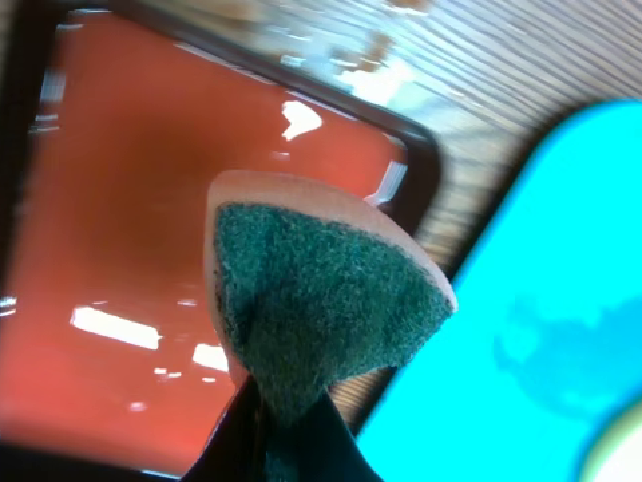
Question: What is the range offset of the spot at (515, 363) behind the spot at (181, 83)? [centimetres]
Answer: 9.9 cm

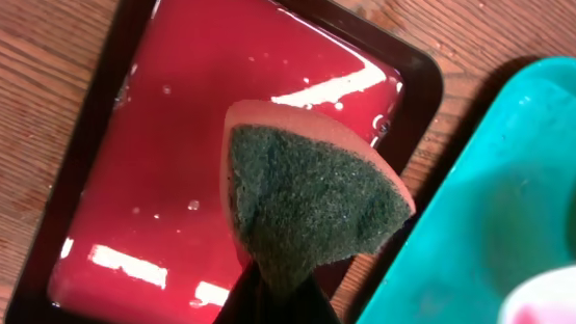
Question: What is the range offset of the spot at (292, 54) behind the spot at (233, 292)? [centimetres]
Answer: 14.6 cm

